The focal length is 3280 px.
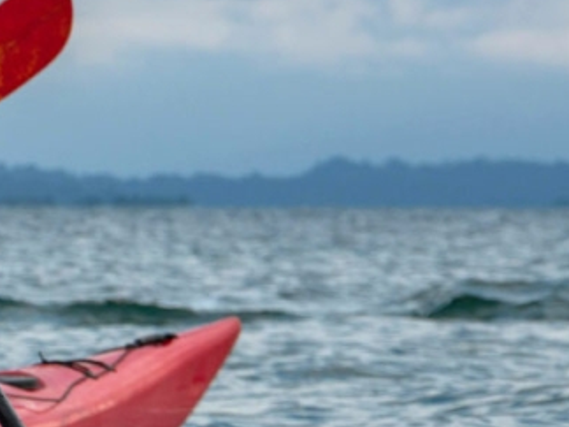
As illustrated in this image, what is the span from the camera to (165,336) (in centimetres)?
1576

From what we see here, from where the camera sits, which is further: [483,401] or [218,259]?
[218,259]

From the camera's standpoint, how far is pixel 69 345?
28546 mm

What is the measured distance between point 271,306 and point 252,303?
192 centimetres

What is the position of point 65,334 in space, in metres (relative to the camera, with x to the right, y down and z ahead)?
(-2.06, 1.14, 30.78)

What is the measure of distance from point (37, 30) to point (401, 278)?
1739 inches

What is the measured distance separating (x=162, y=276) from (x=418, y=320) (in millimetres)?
20357

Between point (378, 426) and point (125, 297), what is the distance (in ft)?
79.2

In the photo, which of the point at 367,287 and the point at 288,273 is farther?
the point at 288,273

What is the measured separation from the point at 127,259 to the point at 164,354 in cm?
5502

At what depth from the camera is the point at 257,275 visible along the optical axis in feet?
182

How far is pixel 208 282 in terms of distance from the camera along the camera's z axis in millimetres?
51257

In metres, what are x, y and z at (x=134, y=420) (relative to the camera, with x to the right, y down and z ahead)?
(-0.67, 0.92, 14.57)

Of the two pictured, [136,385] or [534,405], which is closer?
[136,385]

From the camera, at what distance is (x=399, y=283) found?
163 feet

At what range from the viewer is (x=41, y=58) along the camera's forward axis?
9.44 m

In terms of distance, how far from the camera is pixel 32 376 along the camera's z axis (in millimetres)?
14220

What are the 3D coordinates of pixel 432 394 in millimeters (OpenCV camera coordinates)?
(919, 1121, 20316)

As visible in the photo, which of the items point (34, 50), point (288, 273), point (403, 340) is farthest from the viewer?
point (288, 273)

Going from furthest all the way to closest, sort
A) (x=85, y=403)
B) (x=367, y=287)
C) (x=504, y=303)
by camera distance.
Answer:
1. (x=367, y=287)
2. (x=504, y=303)
3. (x=85, y=403)

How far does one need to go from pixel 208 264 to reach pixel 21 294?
25.4 meters

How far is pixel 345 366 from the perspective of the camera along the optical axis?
2361 centimetres

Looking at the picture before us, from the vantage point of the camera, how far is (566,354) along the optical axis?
2589 centimetres
